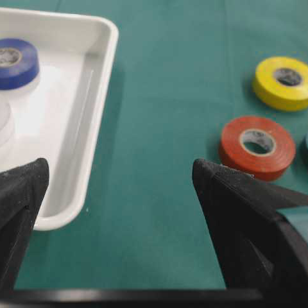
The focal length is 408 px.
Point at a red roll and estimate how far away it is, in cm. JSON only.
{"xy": [234, 144], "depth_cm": 41.5}
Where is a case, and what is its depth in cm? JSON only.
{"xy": [97, 77], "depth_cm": 46.8}
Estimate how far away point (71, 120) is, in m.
0.453
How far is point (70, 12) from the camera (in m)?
0.580
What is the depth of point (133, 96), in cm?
48.0
